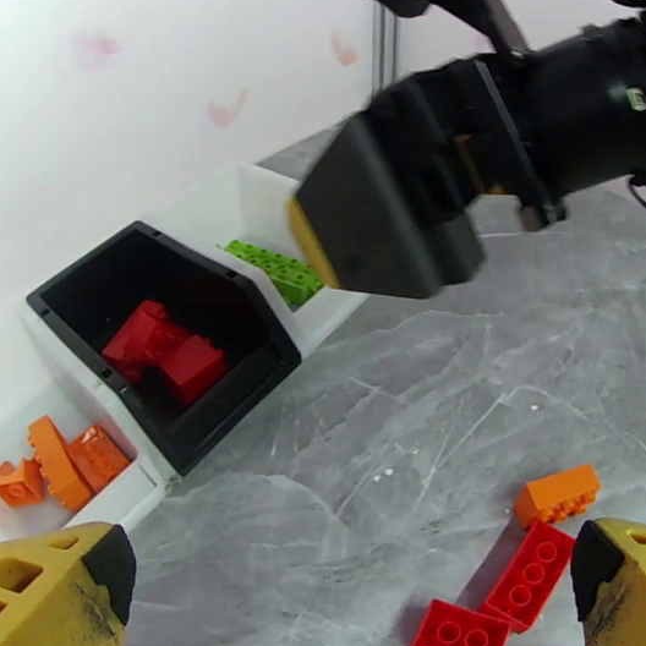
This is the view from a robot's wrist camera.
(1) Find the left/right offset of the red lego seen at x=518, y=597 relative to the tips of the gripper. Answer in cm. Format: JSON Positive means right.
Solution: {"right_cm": 9.0}
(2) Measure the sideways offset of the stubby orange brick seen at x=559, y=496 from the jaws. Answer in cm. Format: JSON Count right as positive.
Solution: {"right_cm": 12.1}
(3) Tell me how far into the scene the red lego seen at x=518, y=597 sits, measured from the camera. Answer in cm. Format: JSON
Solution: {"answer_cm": 24.2}
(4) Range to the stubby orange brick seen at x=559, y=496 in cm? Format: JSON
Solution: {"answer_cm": 27.4}
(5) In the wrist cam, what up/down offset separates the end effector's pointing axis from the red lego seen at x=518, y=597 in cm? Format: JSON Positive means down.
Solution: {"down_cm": 17.4}
